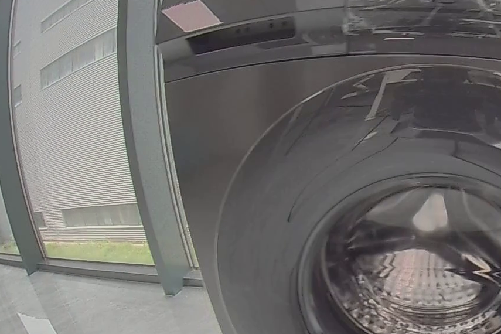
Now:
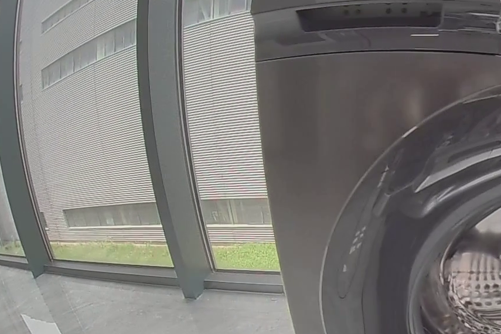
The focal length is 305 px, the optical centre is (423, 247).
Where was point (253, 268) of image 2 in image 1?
hidden
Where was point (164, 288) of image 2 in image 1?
[146, 284]
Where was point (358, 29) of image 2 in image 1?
[234, 48]
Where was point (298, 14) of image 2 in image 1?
[188, 40]
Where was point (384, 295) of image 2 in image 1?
[273, 284]
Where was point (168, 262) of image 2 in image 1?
[152, 260]
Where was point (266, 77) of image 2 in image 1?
[173, 96]
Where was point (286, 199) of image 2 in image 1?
[195, 199]
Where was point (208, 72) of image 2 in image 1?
hidden
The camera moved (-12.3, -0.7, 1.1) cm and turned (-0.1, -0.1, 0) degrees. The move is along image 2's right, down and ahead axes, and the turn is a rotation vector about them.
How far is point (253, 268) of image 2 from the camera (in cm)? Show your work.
Match in image 1: hidden, so can't triangulate
Depth ≈ 120.7 cm
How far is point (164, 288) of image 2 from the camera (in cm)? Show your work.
Match in image 1: (146, 284)
Lens distortion: too large to triangulate
Depth ≈ 113.1 cm
